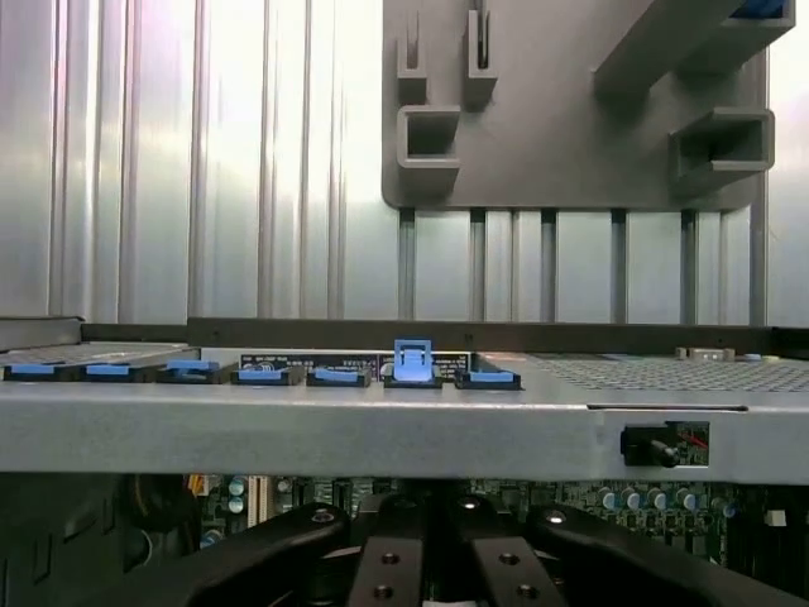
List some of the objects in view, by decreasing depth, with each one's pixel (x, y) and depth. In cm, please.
1. gray plastic tool holder: [727, 146]; 25.6 cm
2. gray plastic tool holder: [411, 56]; 25.6 cm
3. green circuit board: [692, 517]; 25.5 cm
4. gray plastic tool holder: [480, 77]; 25.2 cm
5. gray plastic tool holder: [735, 41]; 24.8 cm
6. gray plastic tool holder: [427, 167]; 23.9 cm
7. gray plastic tool holder: [666, 32]; 21.7 cm
8. blue plastic clip: [412, 362]; 14.3 cm
9. blue plastic clip: [180, 366]; 13.5 cm
10. blue plastic clip: [324, 374]; 13.3 cm
11. blue plastic clip: [244, 374]; 13.2 cm
12. blue plastic clip: [94, 369]; 13.2 cm
13. blue plastic clip: [28, 368]; 13.2 cm
14. blue plastic clip: [477, 377]; 13.1 cm
15. black chassis switch: [641, 445]; 10.9 cm

